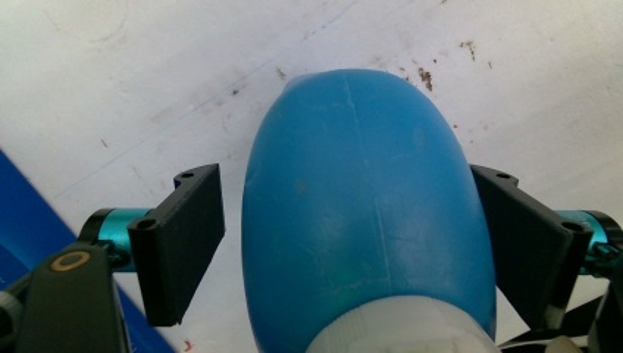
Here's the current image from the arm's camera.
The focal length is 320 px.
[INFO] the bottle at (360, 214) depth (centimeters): 6.8
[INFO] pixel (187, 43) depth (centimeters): 19.6
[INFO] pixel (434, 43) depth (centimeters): 20.5
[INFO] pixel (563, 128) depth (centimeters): 22.7
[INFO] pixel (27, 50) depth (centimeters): 19.2
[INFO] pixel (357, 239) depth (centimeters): 6.6
